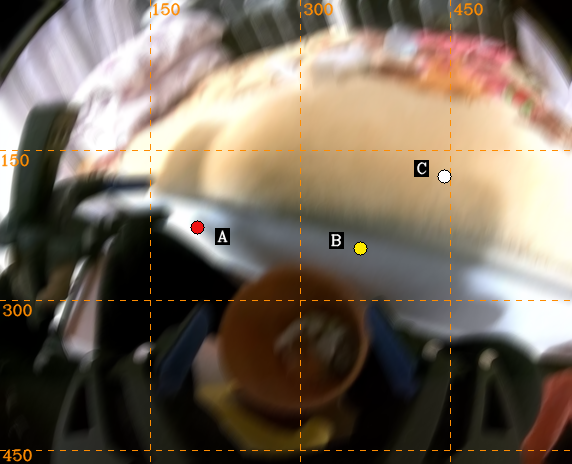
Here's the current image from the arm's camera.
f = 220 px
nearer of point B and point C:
point C
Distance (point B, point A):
13.9 inches
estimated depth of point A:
18.0 inches
